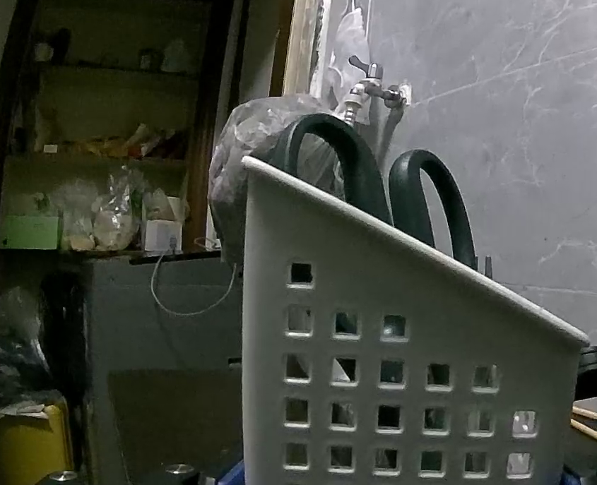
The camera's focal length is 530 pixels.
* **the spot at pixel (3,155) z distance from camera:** 1.85 m
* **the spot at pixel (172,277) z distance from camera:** 1.27 m
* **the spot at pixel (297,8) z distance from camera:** 1.06 m
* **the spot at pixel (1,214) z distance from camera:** 1.88 m
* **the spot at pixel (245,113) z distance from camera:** 0.85 m
